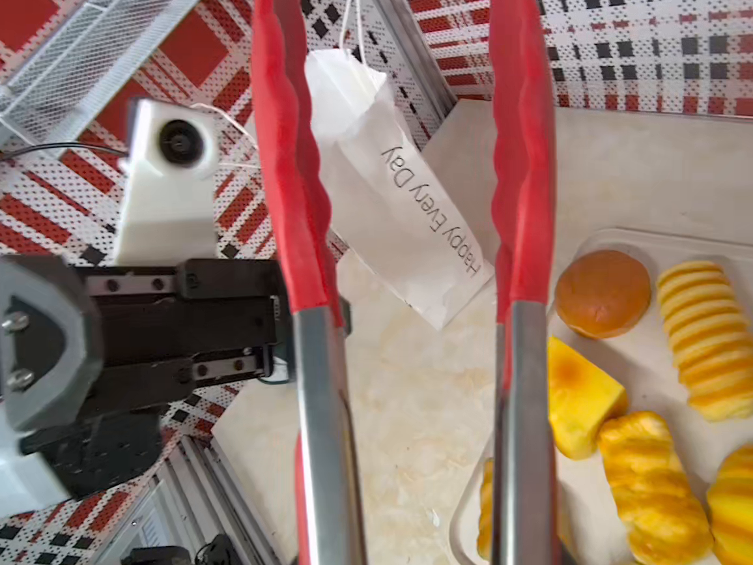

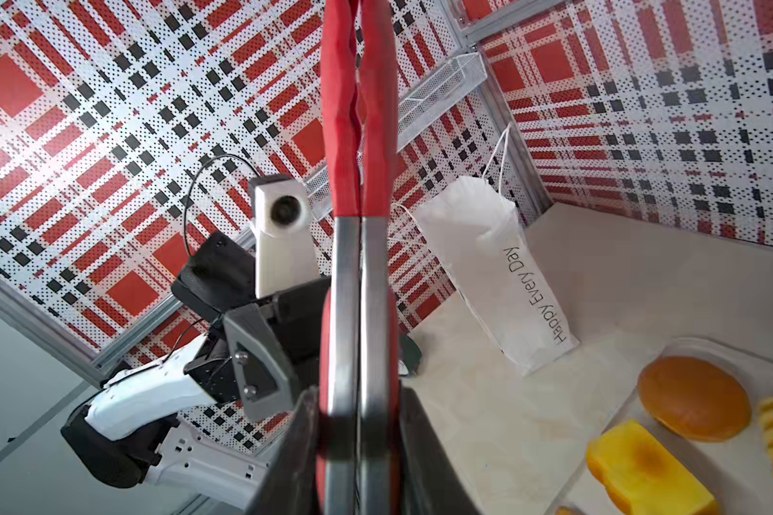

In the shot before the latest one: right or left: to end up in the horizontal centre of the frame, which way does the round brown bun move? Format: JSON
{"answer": "left"}
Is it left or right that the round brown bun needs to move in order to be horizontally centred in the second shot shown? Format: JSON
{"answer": "left"}
